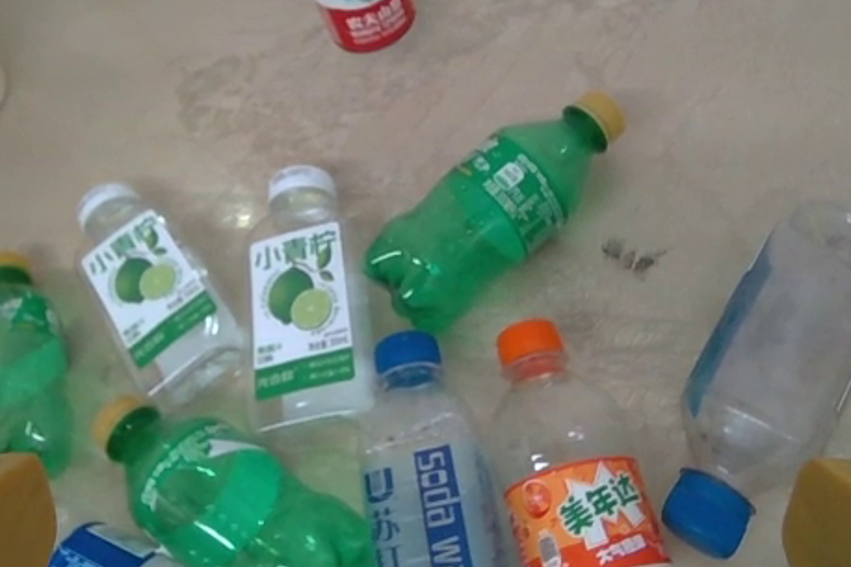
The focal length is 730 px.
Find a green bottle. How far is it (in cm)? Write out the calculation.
Location: (513, 194)
Edge pixels: (392, 297), (614, 102)
Span in the image = √((614 - 392)² + (297 - 102)²) = 295 px
Real span ≈ 15.9 cm
Distance = focal length × real span / span in the image = 730 × 15.9 / 295 = 39.3 cm
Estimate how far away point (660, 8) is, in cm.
47.6
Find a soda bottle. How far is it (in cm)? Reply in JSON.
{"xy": [785, 354], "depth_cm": 29.8}
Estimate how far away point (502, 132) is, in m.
0.383
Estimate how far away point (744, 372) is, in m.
0.299
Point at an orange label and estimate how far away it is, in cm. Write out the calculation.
Location: (584, 519)
Edge pixels: (517, 539), (648, 505)
Span in the image = √((648 - 517)² + (539 - 505)²) = 135 px
Real span ≈ 5.3 cm
Distance = focal length × real span / span in the image = 730 × 5.3 / 135 = 28.7 cm
